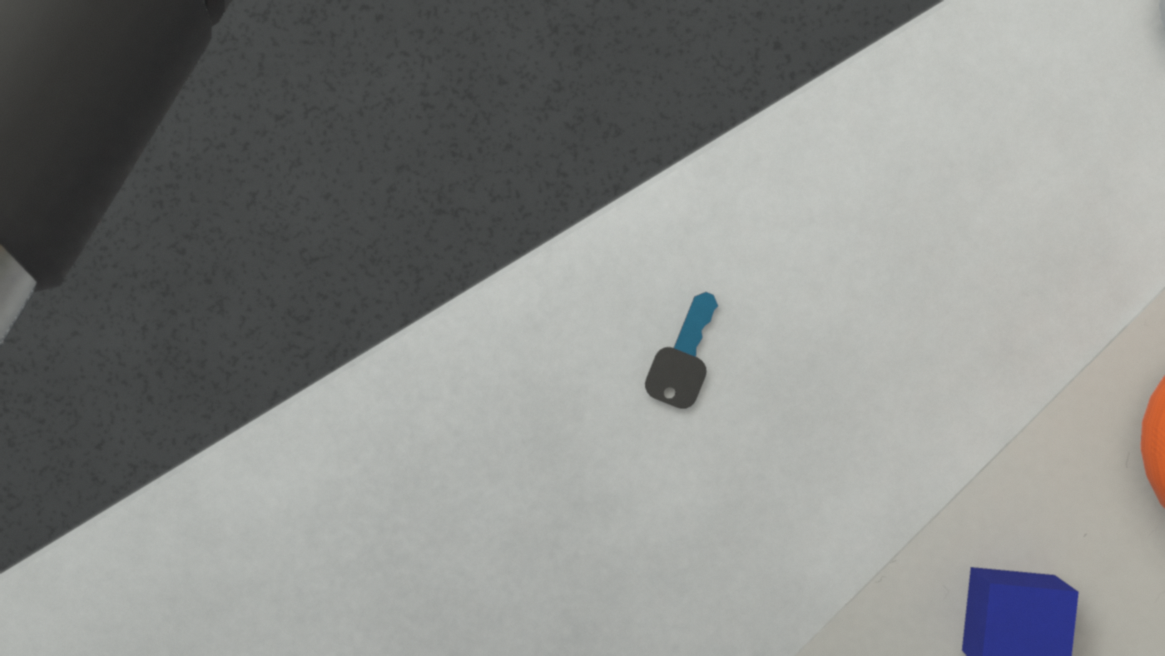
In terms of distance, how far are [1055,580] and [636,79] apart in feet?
2.485

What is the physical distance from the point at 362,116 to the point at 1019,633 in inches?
32.22

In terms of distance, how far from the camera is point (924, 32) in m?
0.596

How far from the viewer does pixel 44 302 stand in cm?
129.7

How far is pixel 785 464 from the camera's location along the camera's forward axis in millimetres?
603

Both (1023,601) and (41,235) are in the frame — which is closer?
(41,235)

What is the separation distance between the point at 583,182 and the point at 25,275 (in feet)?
3.460

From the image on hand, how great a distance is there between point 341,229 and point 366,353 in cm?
70.5

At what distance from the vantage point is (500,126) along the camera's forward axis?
1291 mm

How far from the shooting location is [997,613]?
57.4 cm

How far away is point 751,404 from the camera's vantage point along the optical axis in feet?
1.975

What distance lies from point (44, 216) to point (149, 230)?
1084mm

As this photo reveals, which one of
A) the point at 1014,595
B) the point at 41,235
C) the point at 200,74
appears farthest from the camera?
the point at 200,74

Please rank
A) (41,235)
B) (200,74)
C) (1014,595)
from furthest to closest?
(200,74) > (1014,595) > (41,235)

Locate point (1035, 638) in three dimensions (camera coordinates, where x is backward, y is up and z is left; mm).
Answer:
(-574, -101, -148)

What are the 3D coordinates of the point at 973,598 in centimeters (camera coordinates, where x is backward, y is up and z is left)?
(-59.4, -9.1, -13.2)

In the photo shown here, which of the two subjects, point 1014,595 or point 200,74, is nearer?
point 1014,595

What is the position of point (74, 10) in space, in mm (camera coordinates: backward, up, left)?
(-235, 42, 68)

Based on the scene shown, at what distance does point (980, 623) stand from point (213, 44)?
86.7 centimetres

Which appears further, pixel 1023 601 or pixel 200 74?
pixel 200 74

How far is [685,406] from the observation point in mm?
598

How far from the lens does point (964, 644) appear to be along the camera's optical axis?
0.601 m

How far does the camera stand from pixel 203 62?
1.288 meters
